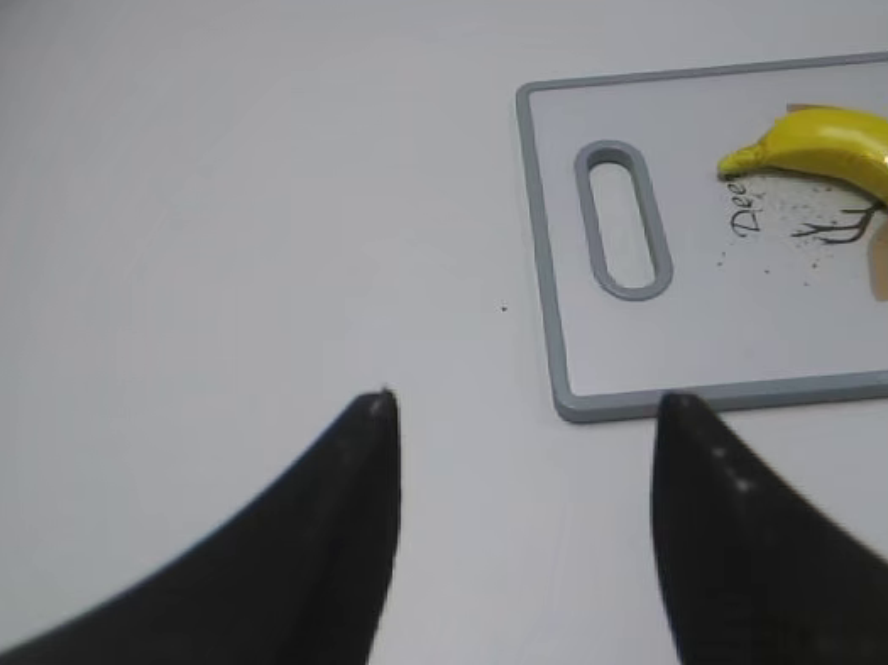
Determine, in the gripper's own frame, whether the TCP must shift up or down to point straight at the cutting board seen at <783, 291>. down
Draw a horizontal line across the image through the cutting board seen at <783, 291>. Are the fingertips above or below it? below
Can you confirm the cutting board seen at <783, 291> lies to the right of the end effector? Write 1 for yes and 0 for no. 1
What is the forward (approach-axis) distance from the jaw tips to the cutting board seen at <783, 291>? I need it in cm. 26.8 cm
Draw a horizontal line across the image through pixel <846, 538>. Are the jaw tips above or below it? above
